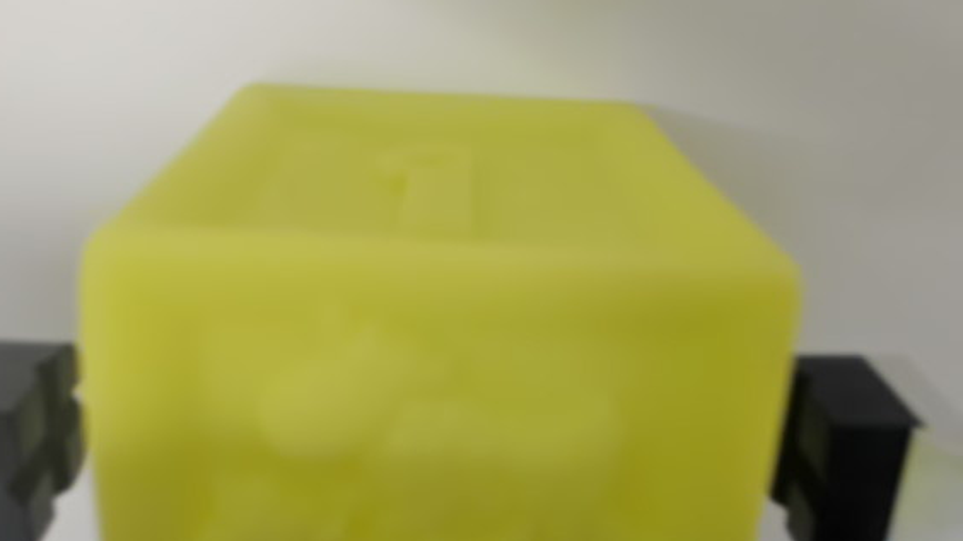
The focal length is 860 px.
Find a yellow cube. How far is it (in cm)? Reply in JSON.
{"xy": [391, 321], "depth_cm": 6.7}
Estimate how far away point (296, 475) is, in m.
0.071
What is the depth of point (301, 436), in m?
0.070
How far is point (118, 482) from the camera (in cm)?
7.1
